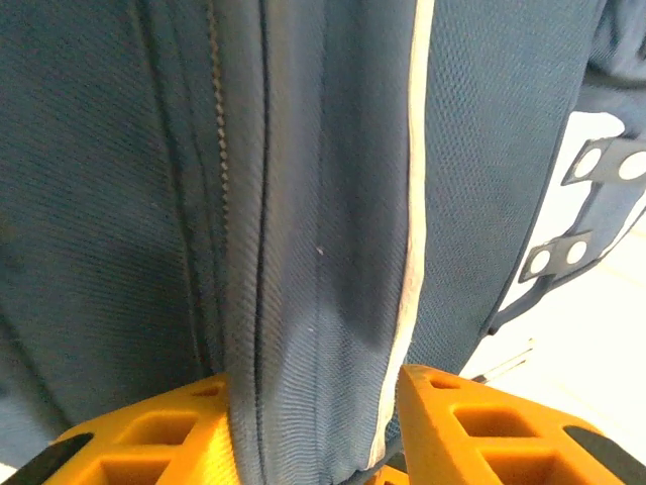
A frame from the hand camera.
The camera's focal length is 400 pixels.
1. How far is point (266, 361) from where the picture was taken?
7.2cm
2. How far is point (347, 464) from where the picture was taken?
11.6cm
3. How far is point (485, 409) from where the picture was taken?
7.1cm
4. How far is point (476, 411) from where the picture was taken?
7.1cm
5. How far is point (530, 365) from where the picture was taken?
74.0cm
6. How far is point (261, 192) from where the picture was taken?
6.5cm
